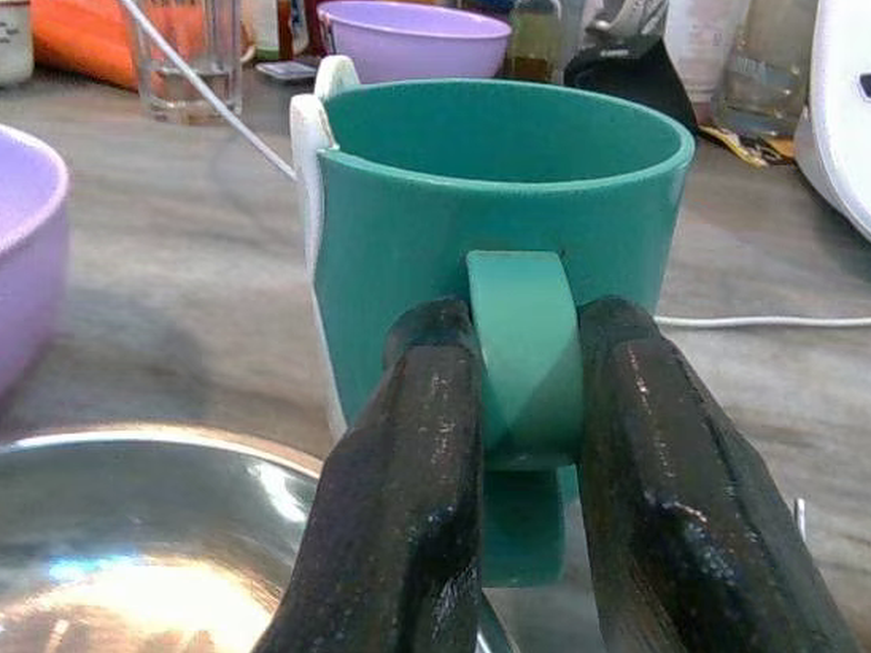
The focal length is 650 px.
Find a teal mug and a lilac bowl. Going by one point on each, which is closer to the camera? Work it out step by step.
Teal mug: pixel (522, 199), depth ≈ 10.3 cm
Lilac bowl: pixel (415, 54), depth ≈ 44.1 cm
Comparison: 10.3 < 44.1
Closer to the camera: teal mug
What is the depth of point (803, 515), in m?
0.179
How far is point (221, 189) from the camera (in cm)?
33.9
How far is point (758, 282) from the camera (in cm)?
31.2
